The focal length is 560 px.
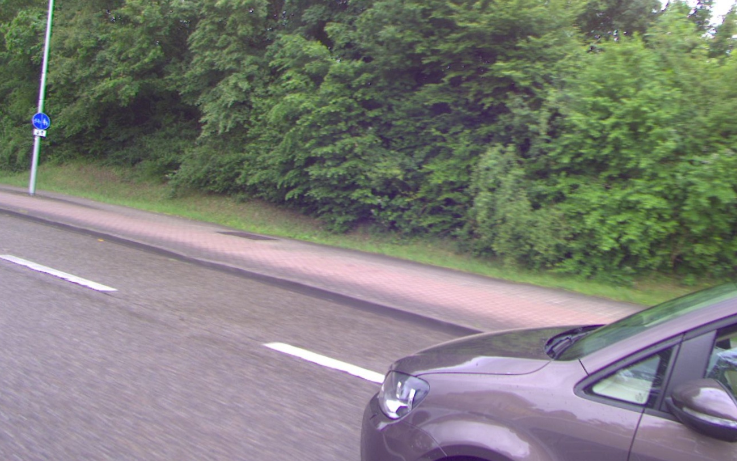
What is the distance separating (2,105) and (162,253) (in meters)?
29.6

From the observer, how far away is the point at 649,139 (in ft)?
41.5

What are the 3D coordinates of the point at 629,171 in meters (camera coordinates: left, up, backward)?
(-6.56, 1.42, -13.55)

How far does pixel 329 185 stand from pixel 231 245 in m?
5.57

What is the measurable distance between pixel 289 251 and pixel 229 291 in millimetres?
5277

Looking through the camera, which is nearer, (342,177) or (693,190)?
(693,190)

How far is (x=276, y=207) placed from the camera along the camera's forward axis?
21.7m

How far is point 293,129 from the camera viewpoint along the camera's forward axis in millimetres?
19673

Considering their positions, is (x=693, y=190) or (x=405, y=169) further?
(x=405, y=169)

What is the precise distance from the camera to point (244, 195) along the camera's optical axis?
22827 millimetres

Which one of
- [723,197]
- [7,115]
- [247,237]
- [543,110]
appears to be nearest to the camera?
[723,197]

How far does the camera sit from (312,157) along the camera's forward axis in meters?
18.0

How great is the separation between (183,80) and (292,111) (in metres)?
7.15

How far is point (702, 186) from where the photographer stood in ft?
37.6

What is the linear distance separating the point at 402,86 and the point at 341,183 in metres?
3.48

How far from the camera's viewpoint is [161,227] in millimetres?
16416

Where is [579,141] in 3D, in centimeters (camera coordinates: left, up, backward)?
(-513, 208, -1317)

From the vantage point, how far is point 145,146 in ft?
89.9

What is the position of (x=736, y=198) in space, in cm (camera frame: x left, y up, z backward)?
(-772, 64, -1116)

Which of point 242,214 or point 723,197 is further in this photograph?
point 242,214

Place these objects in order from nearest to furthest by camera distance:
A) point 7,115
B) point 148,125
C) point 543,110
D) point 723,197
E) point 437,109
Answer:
point 723,197 < point 543,110 < point 437,109 < point 148,125 < point 7,115

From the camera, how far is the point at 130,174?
27886 millimetres

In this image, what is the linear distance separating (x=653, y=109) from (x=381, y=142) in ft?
27.4
